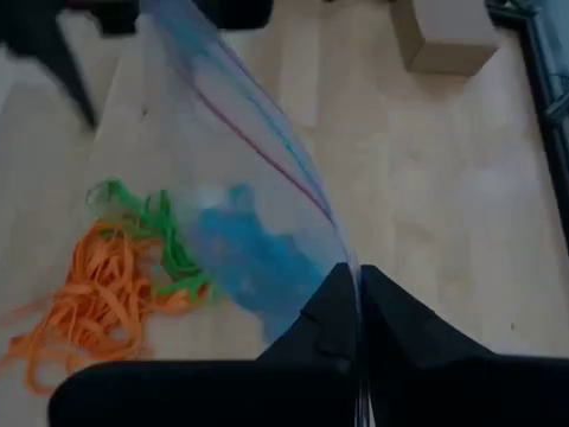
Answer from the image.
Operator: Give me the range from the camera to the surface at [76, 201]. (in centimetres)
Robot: 35.6 cm.
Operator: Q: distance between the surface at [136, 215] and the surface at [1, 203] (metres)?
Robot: 0.111 m.
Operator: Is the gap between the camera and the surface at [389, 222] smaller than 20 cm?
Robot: Nope.
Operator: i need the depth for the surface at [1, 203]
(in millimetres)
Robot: 346 mm.
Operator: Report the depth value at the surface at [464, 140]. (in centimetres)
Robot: 45.5 cm.
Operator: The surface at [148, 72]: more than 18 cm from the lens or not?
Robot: Yep.
